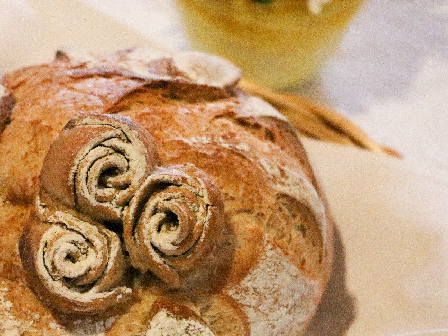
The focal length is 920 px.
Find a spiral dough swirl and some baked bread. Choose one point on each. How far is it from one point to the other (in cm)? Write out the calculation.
Spiral dough swirl: at (173, 221), depth ≈ 47.8 cm
Baked bread: at (114, 237), depth ≈ 49.2 cm
Offset across the image ≈ 3.2 cm
Depth offset = 49.2 - 47.8 = 1.4 cm
Straight-line distance = sqrt(offset across the image^2 + depth offset^2) = sqrt(3.2^2 + 1.4^2) = 3.5 cm
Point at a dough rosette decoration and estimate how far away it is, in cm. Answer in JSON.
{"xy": [114, 196], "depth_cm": 48.2}
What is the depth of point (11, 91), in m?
0.58
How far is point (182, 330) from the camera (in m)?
0.50
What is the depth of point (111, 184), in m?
0.48
